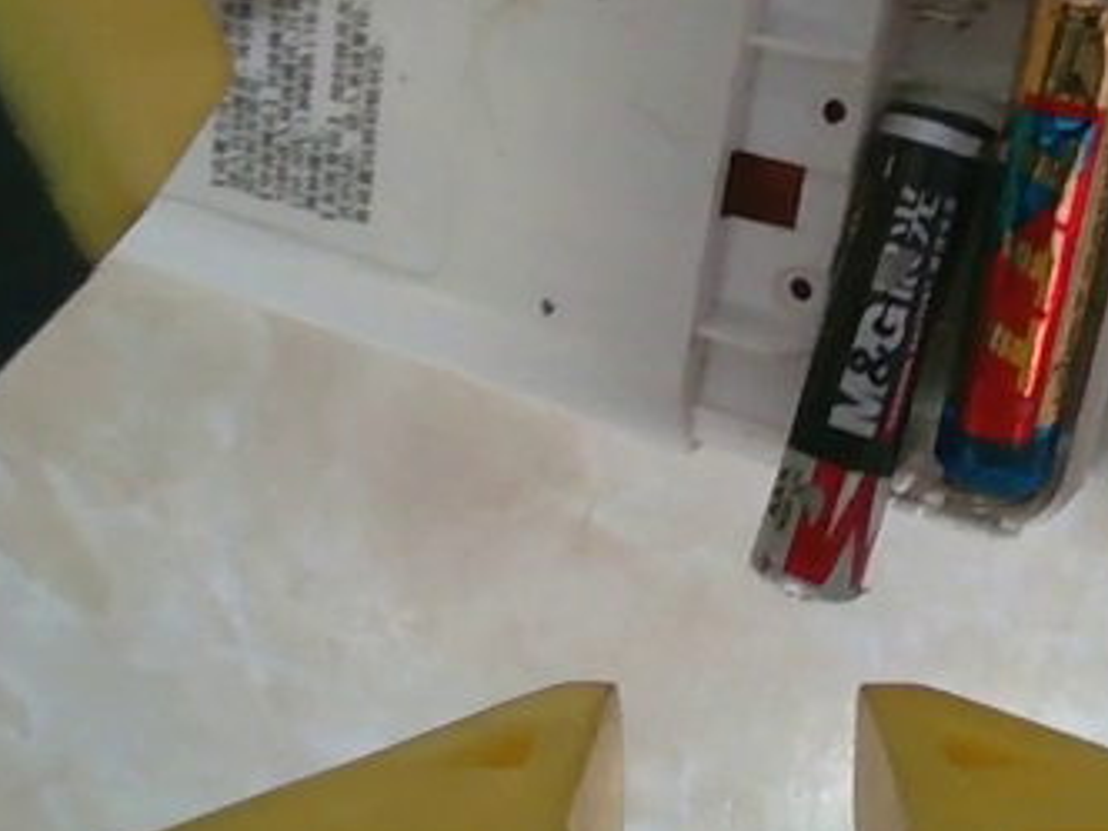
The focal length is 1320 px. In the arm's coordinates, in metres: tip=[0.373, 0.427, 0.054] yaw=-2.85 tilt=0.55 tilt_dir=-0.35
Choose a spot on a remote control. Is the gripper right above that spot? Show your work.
Remote control: pixel (498, 138)
Going straight down, the gripper lands at: (917, 561)
Error right in the image: about -0.034 m
Error up in the image: about 0.041 m
Image right, in the arm's axes = (cos(yaw), sin(yaw)) = (cos(-2.85), sin(-2.85)) = (-0.958, -0.287)
Image up, in the arm's axes = (-sin(yaw), cos(yaw)) = (0.287, -0.958)
Move = error right * image right + error up * image up = -0.034 * (-0.958, -0.287) + 0.041 * (0.287, -0.958) = (0.044, -0.030) m
Target = tip + move = (0.373, 0.427) + (0.044, -0.030) = (0.417, 0.397) m
Length of the move = sqrt(0.044^2 + (-0.030)^2) = 0.053 m
Lined up (within 0.02 m)? 0.053 >= 0.02, so no
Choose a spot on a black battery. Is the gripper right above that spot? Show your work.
Black battery: pixel (866, 338)
Going straight down, the gripper lands at: (917, 561)
Error right in the image: about 0.001 m
Error up in the image: about 0.026 m
Image right, in the arm's axes = (cos(yaw), sin(yaw)) = (cos(-2.85), sin(-2.85)) = (-0.958, -0.287)
Image up, in the arm's axes = (-sin(yaw), cos(yaw)) = (0.287, -0.958)
Move = error right * image right + error up * image up = 0.001 * (-0.958, -0.287) + 0.026 * (0.287, -0.958) = (0.007, -0.025) m
Target = tip + move = (0.373, 0.427) + (0.007, -0.025) = (0.380, 0.402) m
Length of the move = sqrt(0.007^2 + (-0.025)^2) = 0.026 m
Lined up (within 0.02 m)? 0.026 >= 0.02, so no
